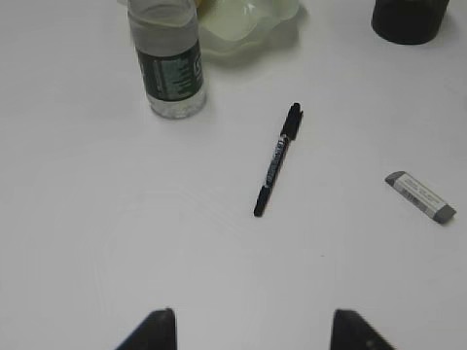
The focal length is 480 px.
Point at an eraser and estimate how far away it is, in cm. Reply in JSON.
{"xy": [420, 196], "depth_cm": 41.6}
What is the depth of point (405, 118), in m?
0.484
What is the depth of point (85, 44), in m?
0.563
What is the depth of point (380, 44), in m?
0.552
